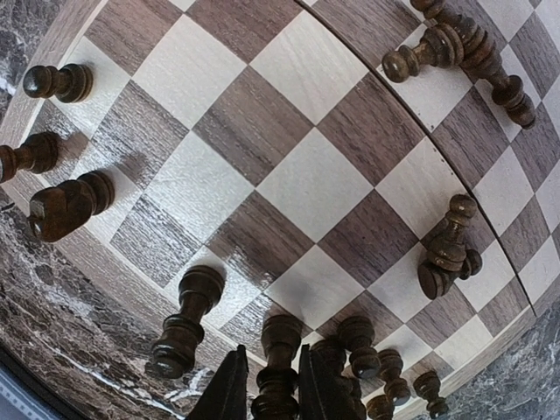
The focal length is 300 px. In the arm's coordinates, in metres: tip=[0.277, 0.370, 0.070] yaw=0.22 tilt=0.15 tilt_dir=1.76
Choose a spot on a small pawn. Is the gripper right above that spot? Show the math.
Small pawn: pixel (36, 157)
Spot straight below the gripper: (272, 350)
Error right in the image: about -0.092 m
Error up in the image: about 0.072 m
Image right, in the arm's axes = (cos(yaw), sin(yaw)) = (cos(0.22), sin(0.22)) = (0.976, 0.218)
Image up, in the arm's axes = (-sin(yaw), cos(yaw)) = (-0.218, 0.976)
Move = error right * image right + error up * image up = -0.092 * (0.976, 0.218) + 0.072 * (-0.218, 0.976) = (-0.105, 0.050) m
New position = tip + move = (0.277, 0.370) + (-0.105, 0.050) = (0.172, 0.420) m
Distance to move = sqrt((-0.105)^2 + 0.050^2) = 0.116 m
Lined up (within 0.02 m)? 0.116 >= 0.02, so no
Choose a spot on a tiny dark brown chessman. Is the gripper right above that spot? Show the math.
Tiny dark brown chessman: pixel (201, 286)
Spot straight below the gripper: (272, 350)
Error right in the image: about -0.026 m
Error up in the image: about 0.020 m
Image right, in the arm's axes = (cos(yaw), sin(yaw)) = (cos(0.22), sin(0.22)) = (0.976, 0.218)
Image up, in the arm's axes = (-sin(yaw), cos(yaw)) = (-0.218, 0.976)
Move = error right * image right + error up * image up = -0.026 * (0.976, 0.218) + 0.020 * (-0.218, 0.976) = (-0.030, 0.014) m
New position = tip + move = (0.277, 0.370) + (-0.030, 0.014) = (0.247, 0.384) m
Distance to move = sqrt((-0.030)^2 + 0.014^2) = 0.033 m
Lined up (within 0.02 m)? 0.033 >= 0.02, so no
